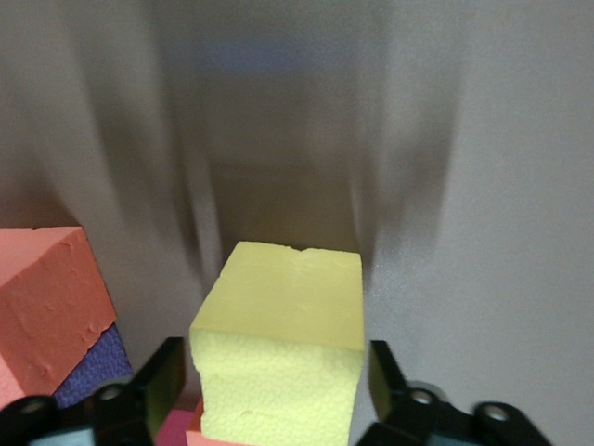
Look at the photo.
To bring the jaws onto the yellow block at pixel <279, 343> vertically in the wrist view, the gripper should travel 29 millimetres up.
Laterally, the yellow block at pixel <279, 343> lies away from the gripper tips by 4 millimetres to the right.
